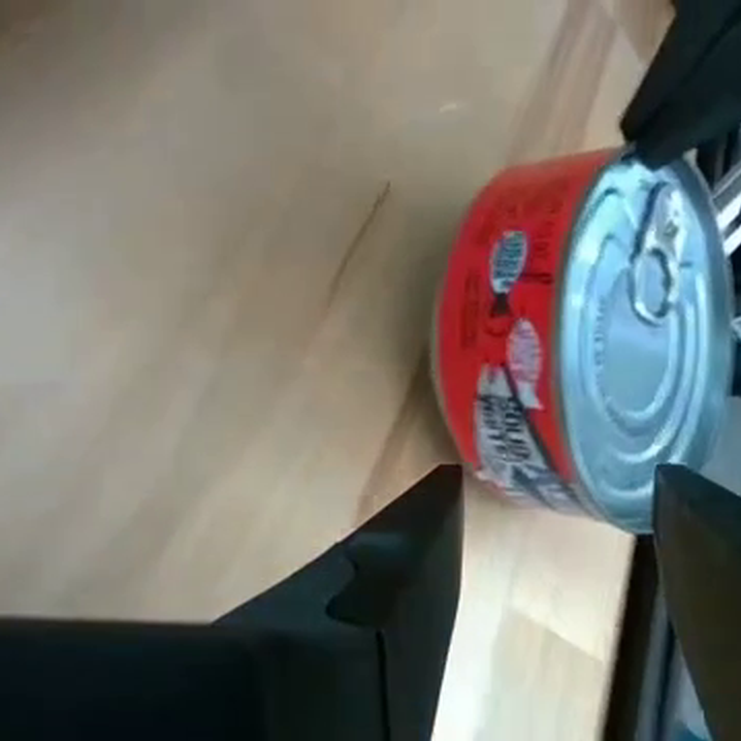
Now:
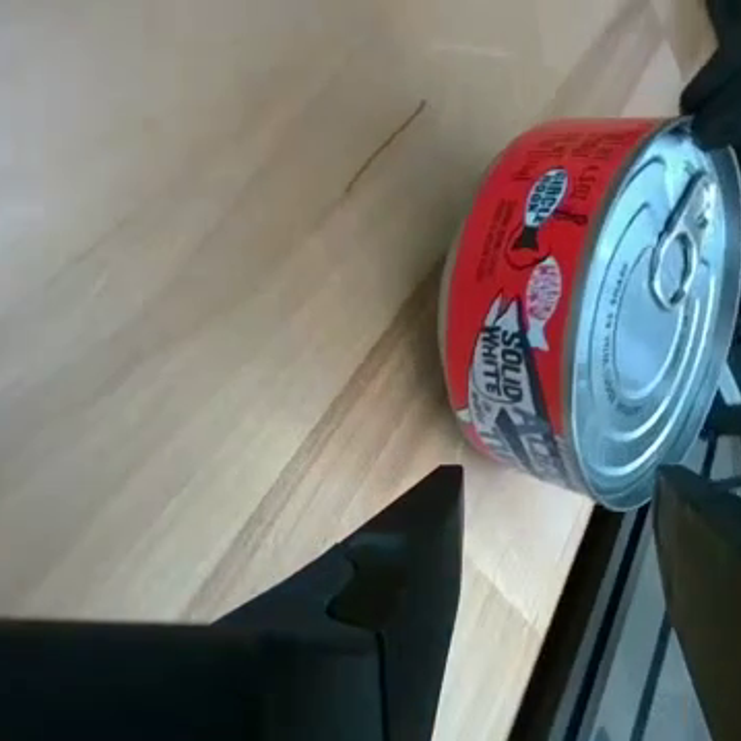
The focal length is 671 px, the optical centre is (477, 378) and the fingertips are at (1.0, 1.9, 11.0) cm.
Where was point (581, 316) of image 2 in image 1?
[565, 370]
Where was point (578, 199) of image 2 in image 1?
[539, 257]
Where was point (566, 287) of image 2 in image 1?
[545, 346]
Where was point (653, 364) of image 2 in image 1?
[653, 380]
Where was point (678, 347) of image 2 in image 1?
[676, 356]
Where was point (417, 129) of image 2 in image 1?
[388, 208]
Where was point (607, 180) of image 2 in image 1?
[563, 232]
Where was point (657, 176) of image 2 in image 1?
[614, 206]
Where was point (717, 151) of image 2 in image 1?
[670, 164]
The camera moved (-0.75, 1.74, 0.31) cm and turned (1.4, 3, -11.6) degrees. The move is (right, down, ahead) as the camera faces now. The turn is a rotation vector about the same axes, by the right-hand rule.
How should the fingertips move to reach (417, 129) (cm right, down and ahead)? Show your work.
Match in image 1: (388, 208)
Lens distortion: small
Corrected for the turn = (388, 208) rotated by (-1.4, -3, 11.6) degrees = (387, 206)
Disparity in y = 206 - 129 = 77 px
Pixels from centre = 206 - 378 = -172 px
Depth = (focal length * move down - pixels from centre * move ahead) / disparity = (671 * 1.74 - (-172) * 0.31) / 77 = (1167.54 - (-53.32)) / 77 = 1220.86 / 77 = 15.9 cm
Right of the camera = (x - centre x) * depth / focal length = (417 - 477) * 15.9 / 671 = -1.4 cm
Down from the camera = (y - centre y) * depth / focal length = (129 - 378) * 15.9 / 671 = -5.9 cm
From the fingertips = (right, down, depth) - fingertips = (-1.4, -5.9, 15.9) - (1.0, 1.9, 11.0) = (-2.4, -7.8, 4.9) cm
Between the fingers? no
